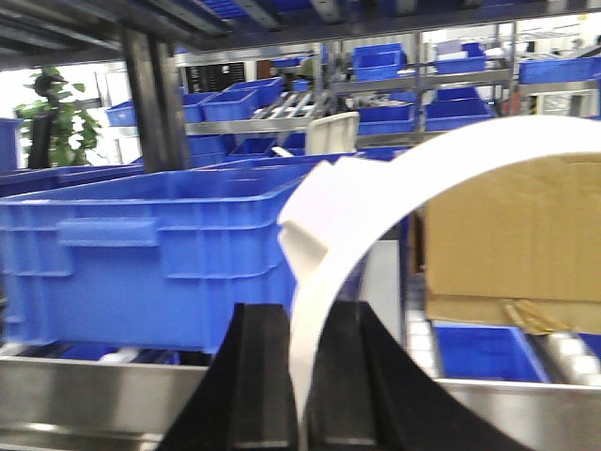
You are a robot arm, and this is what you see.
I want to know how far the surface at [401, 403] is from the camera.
0.073 m.
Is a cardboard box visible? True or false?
True.
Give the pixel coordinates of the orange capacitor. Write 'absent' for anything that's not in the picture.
absent
